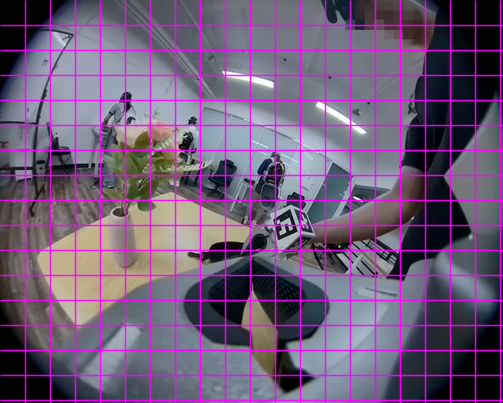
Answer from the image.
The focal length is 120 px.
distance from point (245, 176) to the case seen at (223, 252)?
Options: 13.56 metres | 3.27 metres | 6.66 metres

3.27 metres

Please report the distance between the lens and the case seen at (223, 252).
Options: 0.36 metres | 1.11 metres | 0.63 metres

0.36 metres

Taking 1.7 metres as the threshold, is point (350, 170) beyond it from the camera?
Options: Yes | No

Yes

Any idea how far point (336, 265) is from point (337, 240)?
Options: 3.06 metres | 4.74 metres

3.06 metres

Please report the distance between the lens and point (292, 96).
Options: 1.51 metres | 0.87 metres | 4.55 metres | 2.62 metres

2.62 metres

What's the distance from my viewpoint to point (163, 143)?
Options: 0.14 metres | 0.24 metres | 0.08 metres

0.14 metres

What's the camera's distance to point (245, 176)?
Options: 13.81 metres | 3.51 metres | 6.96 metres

3.51 metres

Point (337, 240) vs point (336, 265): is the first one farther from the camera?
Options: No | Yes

No

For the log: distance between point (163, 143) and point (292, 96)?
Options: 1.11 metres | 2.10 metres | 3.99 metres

3.99 metres

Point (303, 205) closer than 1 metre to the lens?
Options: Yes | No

No

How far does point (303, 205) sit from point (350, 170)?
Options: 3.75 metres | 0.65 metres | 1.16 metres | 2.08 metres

2.08 metres

